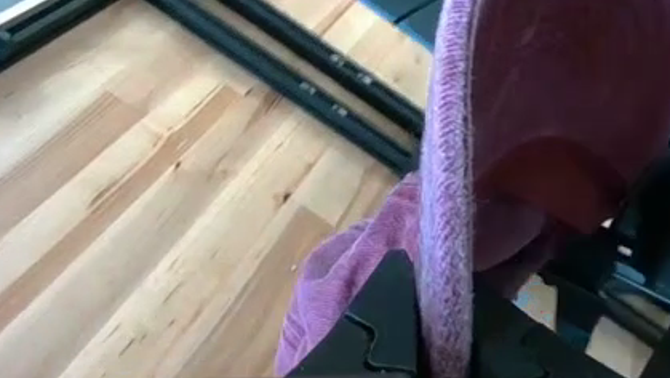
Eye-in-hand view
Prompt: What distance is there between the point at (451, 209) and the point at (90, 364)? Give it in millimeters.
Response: 330

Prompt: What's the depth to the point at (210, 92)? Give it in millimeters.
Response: 471

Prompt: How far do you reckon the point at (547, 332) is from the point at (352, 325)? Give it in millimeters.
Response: 27

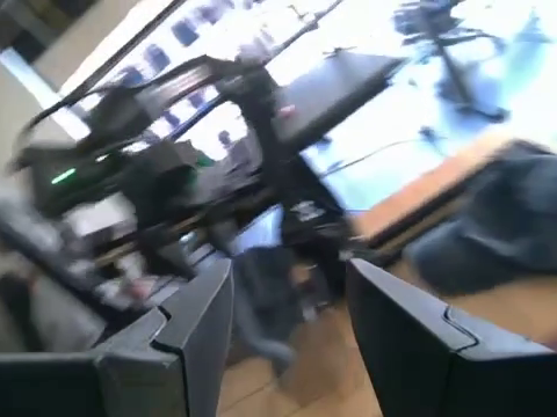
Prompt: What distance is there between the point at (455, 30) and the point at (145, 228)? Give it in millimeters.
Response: 3483

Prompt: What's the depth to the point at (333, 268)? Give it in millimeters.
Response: 660

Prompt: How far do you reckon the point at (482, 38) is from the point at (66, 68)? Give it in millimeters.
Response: 3620

